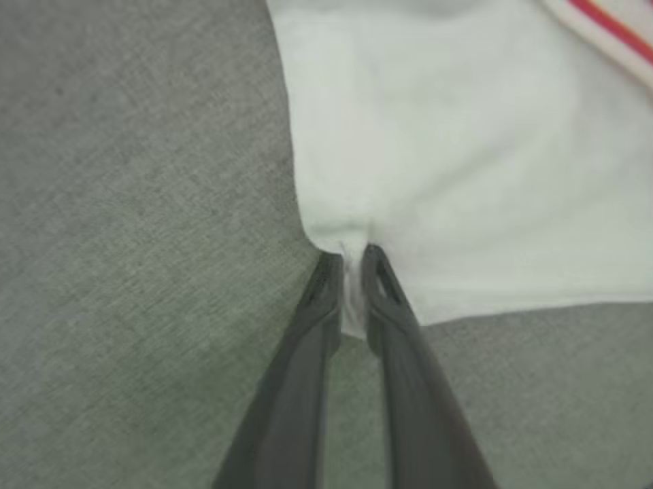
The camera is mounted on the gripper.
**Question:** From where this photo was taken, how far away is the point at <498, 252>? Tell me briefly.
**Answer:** Looks like 10.3 cm.

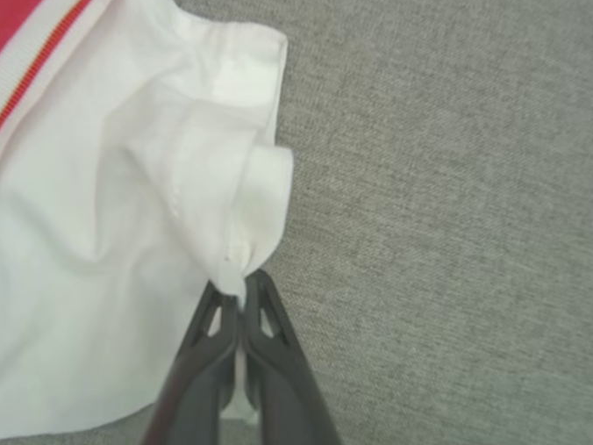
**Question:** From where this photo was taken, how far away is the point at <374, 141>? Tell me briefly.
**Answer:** Looks like 13.1 cm.

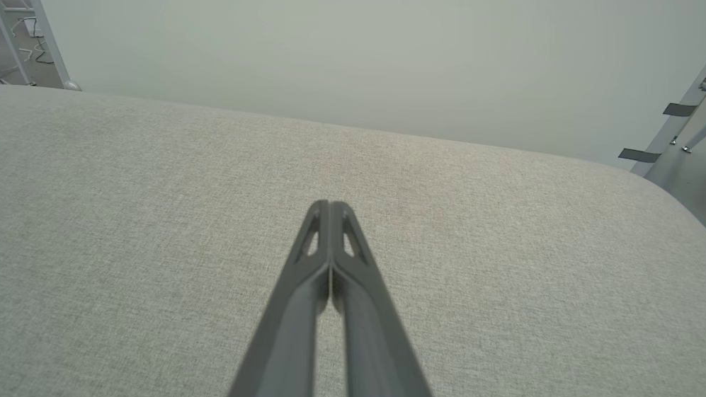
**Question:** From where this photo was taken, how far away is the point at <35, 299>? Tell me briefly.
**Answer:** Looks like 21.2 cm.

